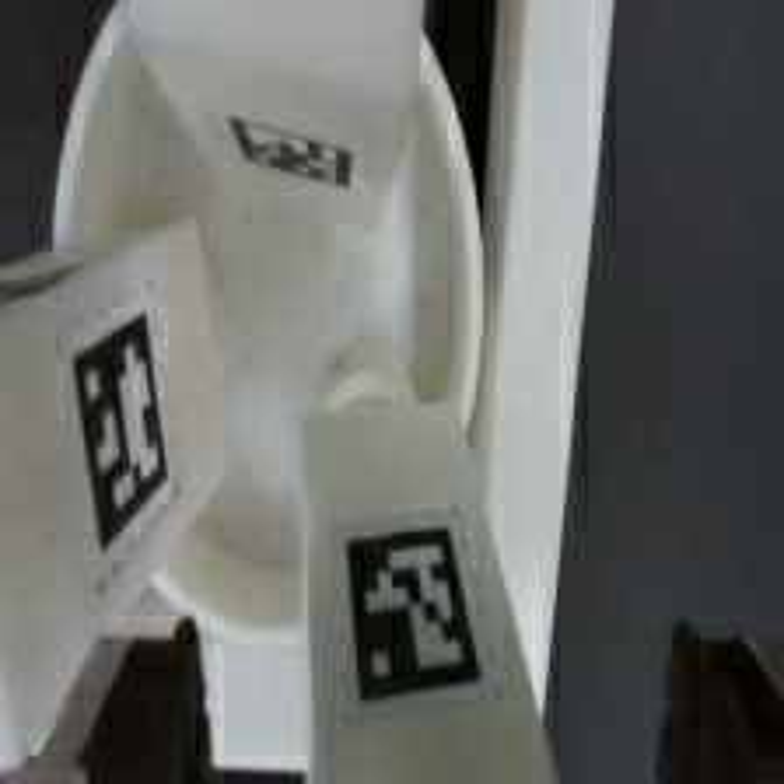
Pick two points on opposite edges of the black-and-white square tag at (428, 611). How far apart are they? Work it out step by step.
Real span: about 2.4 cm
Edge pixels: (343, 626), (478, 603)
Span in pixels = sqrt((478 - 343)^2 + (626 - 603)^2) = 137 px
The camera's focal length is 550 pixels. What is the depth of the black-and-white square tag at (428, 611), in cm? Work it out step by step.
Distance from the camera = focal length * real span / span in pixels = 550 * 2.4 / 137 = 9.6 cm
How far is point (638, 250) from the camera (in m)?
0.169
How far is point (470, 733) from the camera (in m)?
0.086
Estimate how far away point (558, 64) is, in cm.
13.0
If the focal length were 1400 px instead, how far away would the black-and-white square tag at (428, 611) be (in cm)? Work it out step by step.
Distance from the camera = focal length * real span / span in pixels = 1400 * 2.4 / 137 = 24.5 cm
